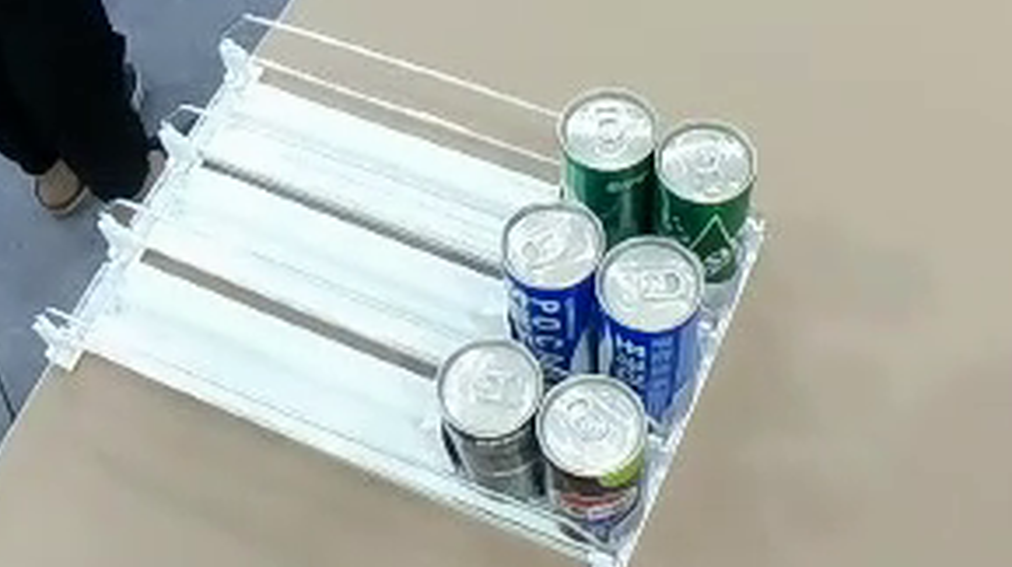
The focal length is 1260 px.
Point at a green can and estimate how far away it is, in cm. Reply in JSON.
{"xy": [607, 131], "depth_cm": 64.1}
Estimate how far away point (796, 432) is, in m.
0.719
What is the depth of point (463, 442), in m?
0.604
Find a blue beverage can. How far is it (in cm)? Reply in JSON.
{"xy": [653, 278], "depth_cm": 60.1}
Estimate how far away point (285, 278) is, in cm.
76.0
